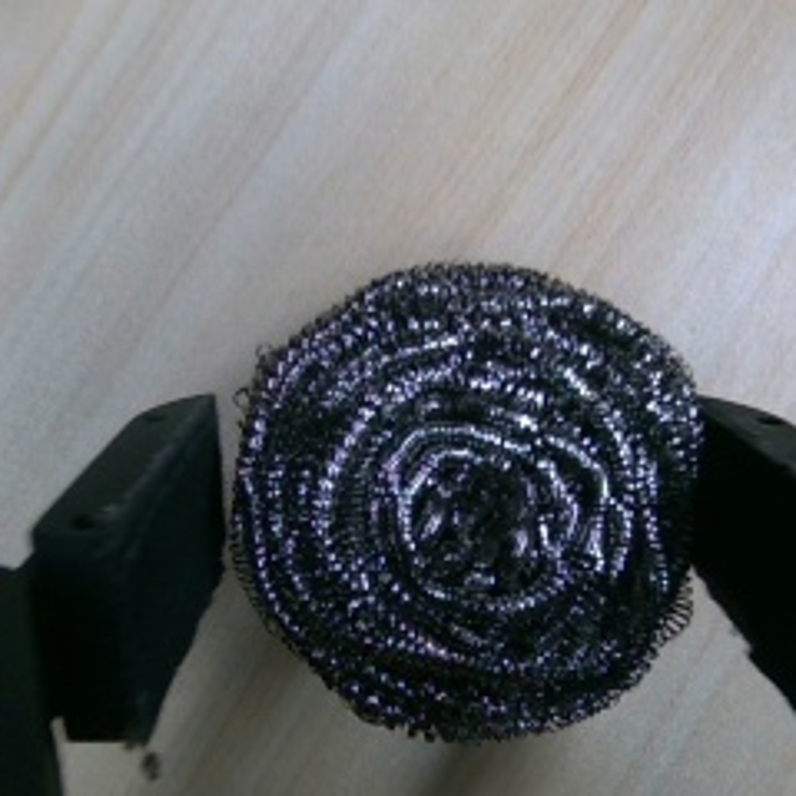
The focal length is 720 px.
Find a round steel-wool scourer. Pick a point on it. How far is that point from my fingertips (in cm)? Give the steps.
Where the fingertips would meet: pixel (449, 446), depth ≈ 11.4 cm
Round steel-wool scourer: pixel (472, 422), depth ≈ 8.0 cm
Ahead = object depth - fingertip depth = 8.0 - 11.4 = -3.4 cm
Right of the fingertips ≈ 0.0 cm
Down from the fingertips ≈ -0.5 cm
Distance = √(ahead² + right² + down²) = √((-3.4)² + 0.0² + (-0.5)²) = 3.4 cm
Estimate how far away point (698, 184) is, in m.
0.123
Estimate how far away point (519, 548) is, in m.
0.079
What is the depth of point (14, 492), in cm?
11.4
